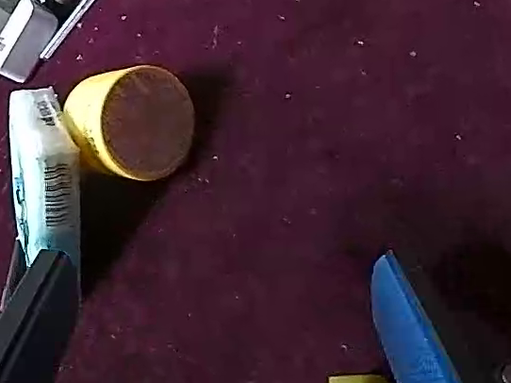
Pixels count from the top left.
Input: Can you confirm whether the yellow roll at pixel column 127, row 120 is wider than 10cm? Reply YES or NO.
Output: NO
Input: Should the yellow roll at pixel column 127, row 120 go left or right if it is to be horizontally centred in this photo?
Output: right
